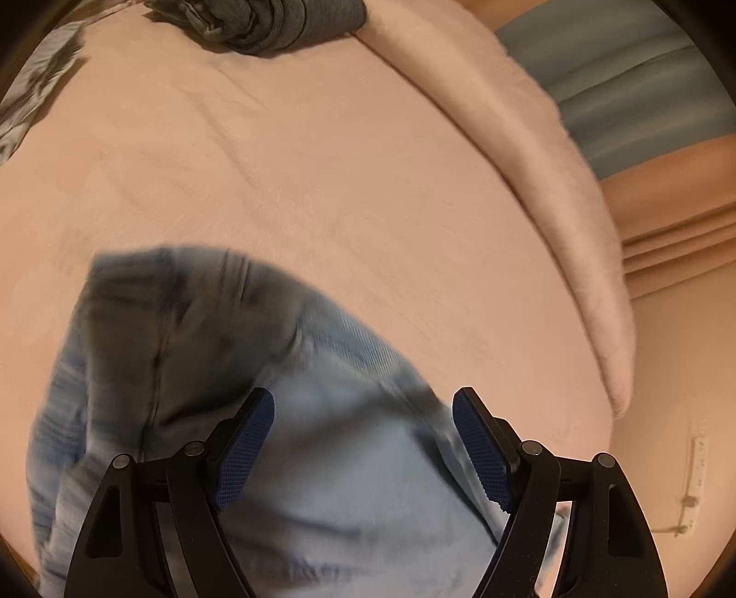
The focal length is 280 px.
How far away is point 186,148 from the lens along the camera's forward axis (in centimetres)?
13.7

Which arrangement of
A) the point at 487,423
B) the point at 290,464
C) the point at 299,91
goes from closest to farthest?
the point at 487,423 < the point at 290,464 < the point at 299,91

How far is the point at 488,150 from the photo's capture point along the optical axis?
32.9 centimetres

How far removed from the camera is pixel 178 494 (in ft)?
0.15

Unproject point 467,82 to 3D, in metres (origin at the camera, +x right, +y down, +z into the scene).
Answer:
(0.140, -0.317, 0.275)

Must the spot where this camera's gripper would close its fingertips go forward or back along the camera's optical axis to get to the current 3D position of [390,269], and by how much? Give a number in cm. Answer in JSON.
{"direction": "forward", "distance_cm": 7.6}

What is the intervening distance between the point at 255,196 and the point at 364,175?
9.6 centimetres

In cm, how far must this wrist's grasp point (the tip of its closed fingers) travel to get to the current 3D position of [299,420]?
4.0

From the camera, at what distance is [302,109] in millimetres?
195

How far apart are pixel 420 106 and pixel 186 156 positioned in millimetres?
299

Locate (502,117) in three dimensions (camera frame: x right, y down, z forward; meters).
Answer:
(0.196, -0.278, 0.299)

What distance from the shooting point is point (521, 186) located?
0.35 meters

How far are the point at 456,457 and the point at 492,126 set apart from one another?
1.308 feet

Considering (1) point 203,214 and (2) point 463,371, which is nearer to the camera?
(1) point 203,214

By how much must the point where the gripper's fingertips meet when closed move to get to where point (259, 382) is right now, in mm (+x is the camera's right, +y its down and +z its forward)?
(-52, 0, 2)

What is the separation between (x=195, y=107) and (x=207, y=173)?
0.07 meters

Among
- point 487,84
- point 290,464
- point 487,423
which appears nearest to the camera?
point 487,423

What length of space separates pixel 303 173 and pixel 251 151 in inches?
1.65

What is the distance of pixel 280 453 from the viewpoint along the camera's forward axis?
0.13 m

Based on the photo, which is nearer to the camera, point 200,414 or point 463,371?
point 200,414

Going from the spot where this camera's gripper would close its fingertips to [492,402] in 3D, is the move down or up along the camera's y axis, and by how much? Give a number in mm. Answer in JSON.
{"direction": "down", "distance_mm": 50}

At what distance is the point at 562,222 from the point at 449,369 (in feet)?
1.16

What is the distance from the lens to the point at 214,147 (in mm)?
148

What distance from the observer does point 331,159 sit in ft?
0.66

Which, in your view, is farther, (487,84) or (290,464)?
(487,84)

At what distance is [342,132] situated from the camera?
0.698 ft

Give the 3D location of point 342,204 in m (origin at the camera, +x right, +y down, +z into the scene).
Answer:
(-0.016, -0.079, 0.196)
